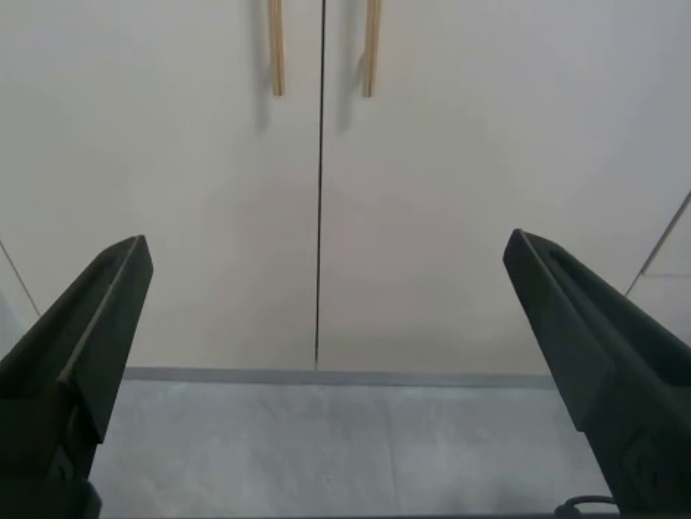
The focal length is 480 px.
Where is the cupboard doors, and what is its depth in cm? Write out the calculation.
Position in the image: (414, 190)
Opposite edges: (323, 187), (688, 187)
Size in pixels = 688 − 323 = 365 px
Real size ≈ 40.0 cm
Distance = focal length × real size ÷ size in pixels = 480 × 40.0 ÷ 365 = 52.6 cm
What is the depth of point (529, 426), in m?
0.782
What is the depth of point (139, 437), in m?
0.792
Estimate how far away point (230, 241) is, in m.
0.567
